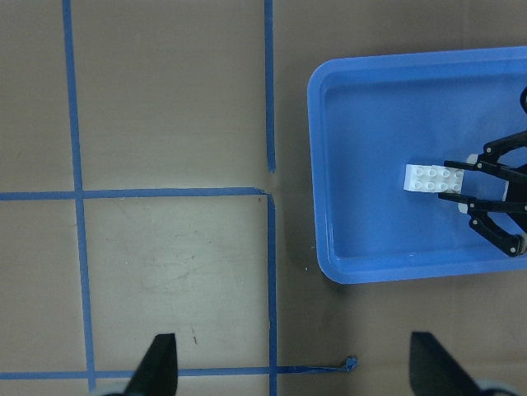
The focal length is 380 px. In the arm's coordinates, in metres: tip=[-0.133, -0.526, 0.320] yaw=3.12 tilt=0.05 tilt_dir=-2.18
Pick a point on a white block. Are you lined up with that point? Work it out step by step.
White block: pixel (422, 177)
Spot straight below the gripper: (270, 227)
Gap right in the image ~ 0.185 m
Gap up in the image ~ 0.059 m
Image right, in the arm's axes = (cos(yaw), sin(yaw)) = (cos(3.12), sin(3.12)) = (-1.000, 0.022)
Image up, in the arm's axes = (-sin(yaw), cos(yaw)) = (-0.022, -1.000)
Move = gap right * image right + gap up * image up = 0.185 * (-1.000, 0.022) + 0.059 * (-0.022, -1.000) = (-0.186, -0.055) m
Goal = tip + move = (-0.133, -0.526) + (-0.186, -0.055) = (-0.319, -0.581) m
Length of the move = sqrt((-0.186)**2 + (-0.055)**2) = 0.194 m
Lined up (within 0.02 m)? 0.194 >= 0.02, so no
